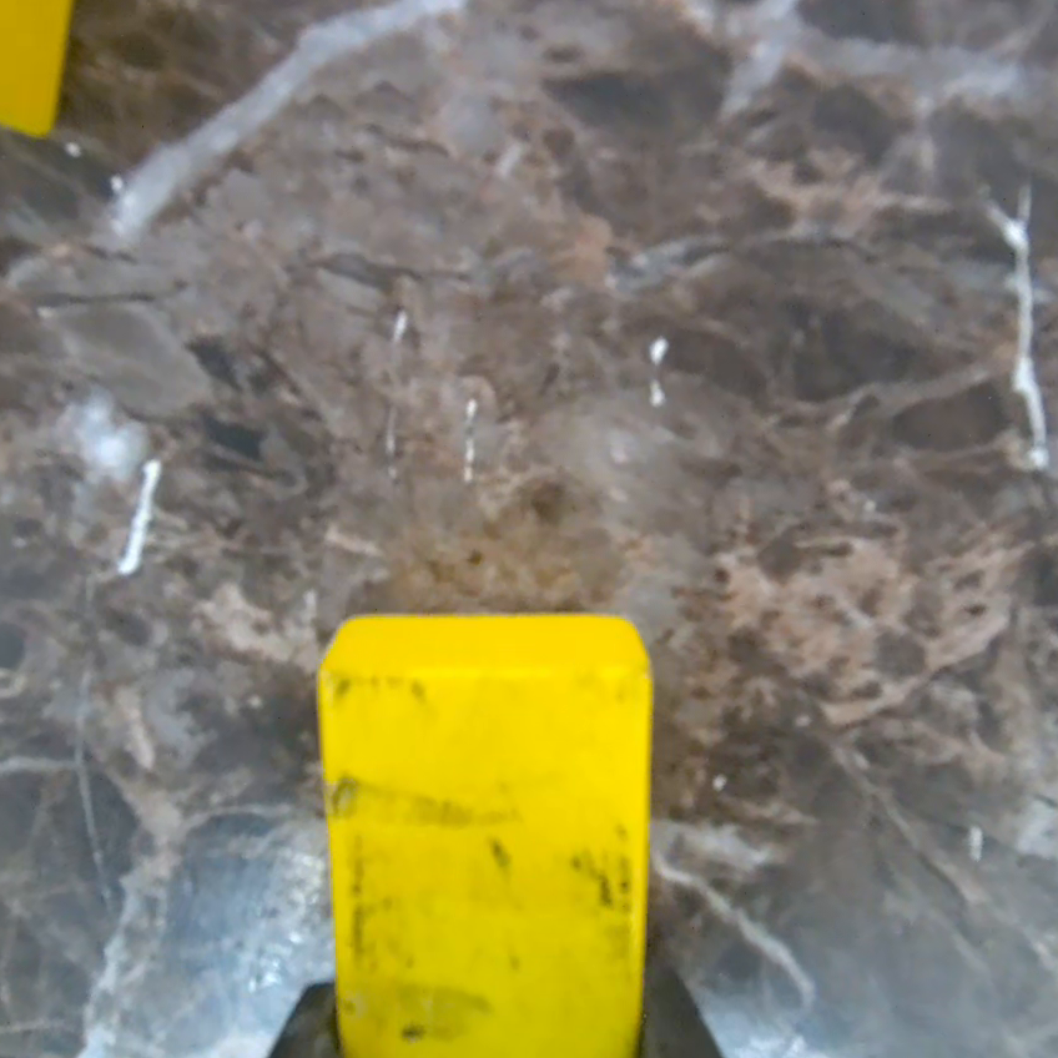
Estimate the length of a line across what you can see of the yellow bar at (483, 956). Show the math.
Actual size ~ 2.9 cm
Edges: (337, 956), (643, 956)
Size in pixels = 643 - 337 = 306 px
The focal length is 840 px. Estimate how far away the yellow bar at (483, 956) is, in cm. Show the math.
Distance from the camera = focal length * actual size / size in pixels = 840 * 2.9 / 306 = 8.0 cm
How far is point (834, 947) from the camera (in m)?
0.10
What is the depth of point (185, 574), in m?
0.09
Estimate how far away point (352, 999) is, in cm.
8.0
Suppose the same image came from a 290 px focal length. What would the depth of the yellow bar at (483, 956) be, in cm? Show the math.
Distance from the camera = focal length * actual size / size in pixels = 290 * 2.9 / 306 = 2.7 cm
